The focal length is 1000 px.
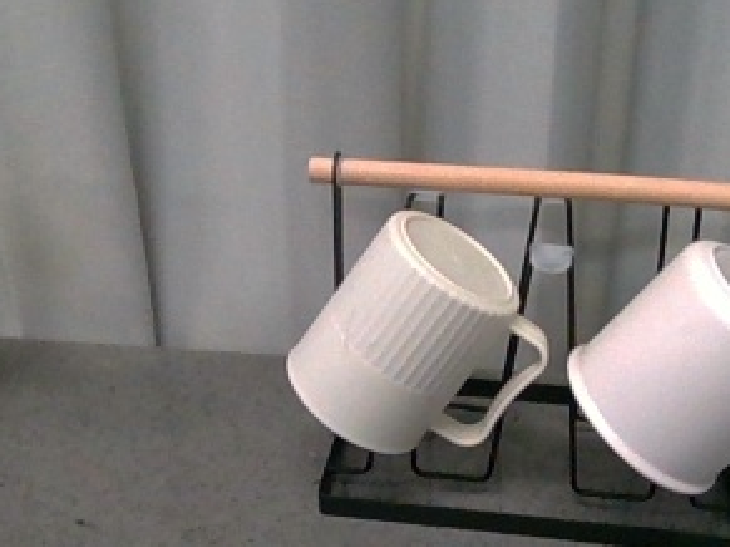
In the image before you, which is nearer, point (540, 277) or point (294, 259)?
point (540, 277)

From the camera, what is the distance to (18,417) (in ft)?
2.037

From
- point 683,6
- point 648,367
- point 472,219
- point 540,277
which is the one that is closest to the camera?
point 648,367

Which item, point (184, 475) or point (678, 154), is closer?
point (184, 475)

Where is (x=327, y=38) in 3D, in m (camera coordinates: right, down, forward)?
(-0.021, -0.134, 0.587)

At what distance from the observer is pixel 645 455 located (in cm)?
44.9

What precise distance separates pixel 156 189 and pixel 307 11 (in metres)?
0.163

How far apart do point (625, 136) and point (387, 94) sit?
155 mm

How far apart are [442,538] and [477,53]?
0.927 ft

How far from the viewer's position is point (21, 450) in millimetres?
591

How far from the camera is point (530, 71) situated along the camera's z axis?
58.9 centimetres

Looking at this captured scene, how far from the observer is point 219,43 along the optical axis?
1.988 feet

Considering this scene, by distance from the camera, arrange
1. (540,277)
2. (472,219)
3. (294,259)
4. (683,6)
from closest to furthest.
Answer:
(540,277)
(472,219)
(683,6)
(294,259)

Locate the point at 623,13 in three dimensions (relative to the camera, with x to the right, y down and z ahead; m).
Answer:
(0.154, -0.153, 0.604)

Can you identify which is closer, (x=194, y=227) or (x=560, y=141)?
(x=560, y=141)

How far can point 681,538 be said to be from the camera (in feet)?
1.642

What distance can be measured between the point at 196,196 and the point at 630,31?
28.9 centimetres

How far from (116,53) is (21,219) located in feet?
0.420

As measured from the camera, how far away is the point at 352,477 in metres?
0.555

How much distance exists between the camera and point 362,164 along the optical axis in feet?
1.693

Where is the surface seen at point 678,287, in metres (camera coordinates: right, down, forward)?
(0.140, 0.006, 0.445)

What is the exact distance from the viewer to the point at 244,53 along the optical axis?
1.977 ft

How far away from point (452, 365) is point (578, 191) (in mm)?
108
